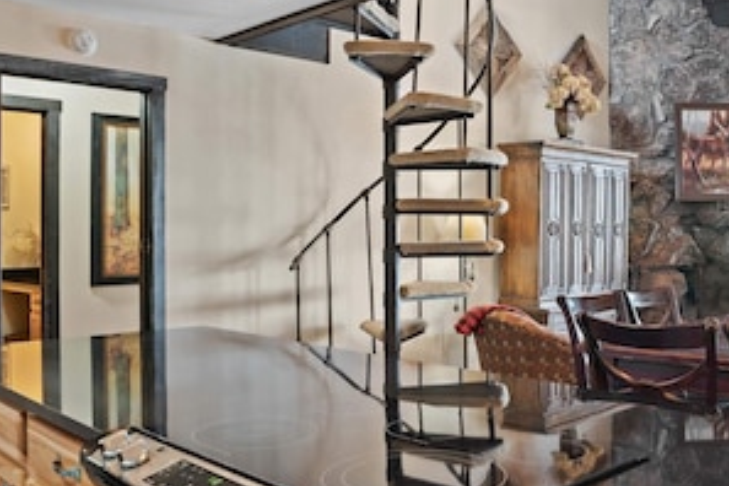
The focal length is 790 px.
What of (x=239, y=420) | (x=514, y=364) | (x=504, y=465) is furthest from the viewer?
(x=514, y=364)

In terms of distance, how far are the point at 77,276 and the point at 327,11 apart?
261 cm

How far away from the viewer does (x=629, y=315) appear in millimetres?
3918

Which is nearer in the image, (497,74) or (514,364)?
(514,364)

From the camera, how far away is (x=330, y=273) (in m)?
5.16

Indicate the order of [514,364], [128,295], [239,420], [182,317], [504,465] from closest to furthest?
[504,465]
[239,420]
[514,364]
[182,317]
[128,295]

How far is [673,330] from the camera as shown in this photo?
2.65m

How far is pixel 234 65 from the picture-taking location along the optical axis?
4.65 m

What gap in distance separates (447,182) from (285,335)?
1.72m

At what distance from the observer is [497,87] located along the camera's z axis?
20.8 feet

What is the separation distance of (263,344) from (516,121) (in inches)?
165

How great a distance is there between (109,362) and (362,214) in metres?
2.86

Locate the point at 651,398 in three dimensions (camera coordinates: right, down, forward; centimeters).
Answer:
(109, 59, 293)

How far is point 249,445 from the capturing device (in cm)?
154

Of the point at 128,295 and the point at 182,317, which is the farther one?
the point at 128,295

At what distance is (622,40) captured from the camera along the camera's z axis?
7507 millimetres

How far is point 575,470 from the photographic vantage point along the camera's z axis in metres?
1.32

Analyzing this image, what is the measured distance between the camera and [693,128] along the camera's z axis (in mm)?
7083

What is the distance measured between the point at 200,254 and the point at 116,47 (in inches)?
46.8

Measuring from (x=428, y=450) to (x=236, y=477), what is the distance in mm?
347

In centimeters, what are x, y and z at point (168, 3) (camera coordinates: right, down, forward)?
(-92, -114, 384)

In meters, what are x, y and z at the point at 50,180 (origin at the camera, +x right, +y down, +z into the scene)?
(-1.97, -0.41, 5.26)

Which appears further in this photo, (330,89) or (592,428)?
(330,89)
